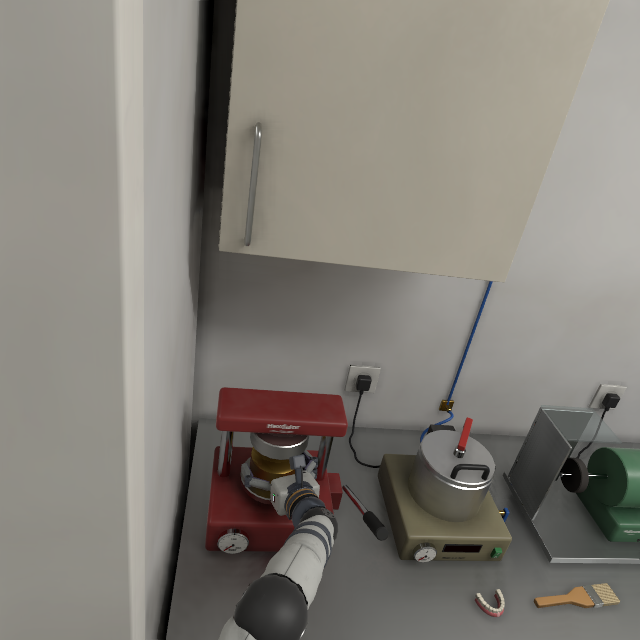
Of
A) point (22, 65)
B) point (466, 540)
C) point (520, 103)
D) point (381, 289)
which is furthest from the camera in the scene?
point (381, 289)

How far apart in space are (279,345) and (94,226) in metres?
0.995

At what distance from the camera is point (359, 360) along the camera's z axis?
1.346m

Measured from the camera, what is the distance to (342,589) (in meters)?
1.021

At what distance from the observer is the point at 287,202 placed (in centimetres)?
79.0

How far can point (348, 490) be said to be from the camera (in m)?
1.131

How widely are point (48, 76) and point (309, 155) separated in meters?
0.519

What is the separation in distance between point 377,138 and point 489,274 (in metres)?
0.312

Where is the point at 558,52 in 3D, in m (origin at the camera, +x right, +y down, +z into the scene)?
(0.336, -0.377, 0.723)

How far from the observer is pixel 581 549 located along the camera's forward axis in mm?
1176

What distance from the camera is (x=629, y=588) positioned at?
113.5cm

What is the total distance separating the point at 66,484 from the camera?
41.0 cm

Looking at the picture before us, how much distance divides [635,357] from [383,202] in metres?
1.050

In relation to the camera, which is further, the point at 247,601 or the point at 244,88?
the point at 244,88

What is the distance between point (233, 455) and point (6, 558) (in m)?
0.731

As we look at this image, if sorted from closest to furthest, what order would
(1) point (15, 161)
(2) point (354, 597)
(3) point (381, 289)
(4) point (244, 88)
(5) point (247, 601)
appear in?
(1) point (15, 161) < (5) point (247, 601) < (4) point (244, 88) < (2) point (354, 597) < (3) point (381, 289)

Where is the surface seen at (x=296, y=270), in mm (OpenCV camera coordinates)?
(-55, -116, 1198)

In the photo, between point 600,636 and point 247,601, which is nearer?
point 247,601

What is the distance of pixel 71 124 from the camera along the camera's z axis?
0.280 m

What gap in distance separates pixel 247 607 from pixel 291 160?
0.596m

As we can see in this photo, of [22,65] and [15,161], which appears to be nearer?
[22,65]

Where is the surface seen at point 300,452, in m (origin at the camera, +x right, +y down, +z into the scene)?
(-0.039, 0.264, 1.020)

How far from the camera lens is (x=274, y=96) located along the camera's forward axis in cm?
71.3
